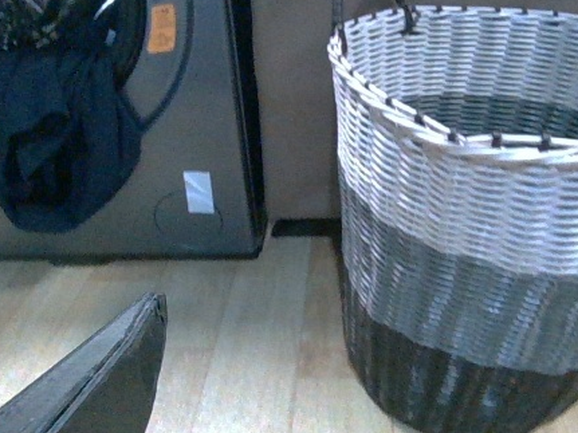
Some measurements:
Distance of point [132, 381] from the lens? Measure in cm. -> Point [132, 381] sits about 9.0 centimeters away.
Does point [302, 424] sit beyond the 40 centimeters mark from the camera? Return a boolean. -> true
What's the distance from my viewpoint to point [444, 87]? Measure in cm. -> The depth is 68.0 centimeters.
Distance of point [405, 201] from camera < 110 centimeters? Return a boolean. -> true
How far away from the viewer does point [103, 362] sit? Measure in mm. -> Looks like 82 millimeters.
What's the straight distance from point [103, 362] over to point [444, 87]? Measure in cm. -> That's roughly 66.9 centimeters.
